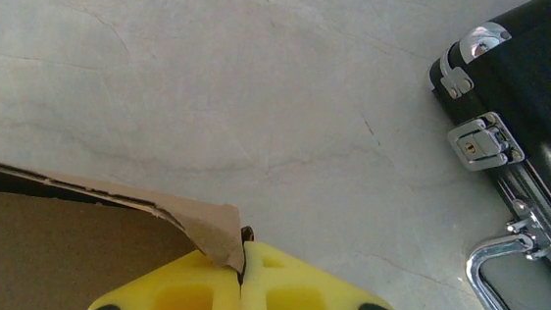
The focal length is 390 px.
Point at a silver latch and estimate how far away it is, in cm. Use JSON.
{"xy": [482, 141], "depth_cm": 19.0}
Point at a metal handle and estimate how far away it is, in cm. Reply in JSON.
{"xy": [490, 249], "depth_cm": 19.6}
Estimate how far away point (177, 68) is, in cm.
25.2
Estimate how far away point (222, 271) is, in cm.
7.7
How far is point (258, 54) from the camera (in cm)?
25.1
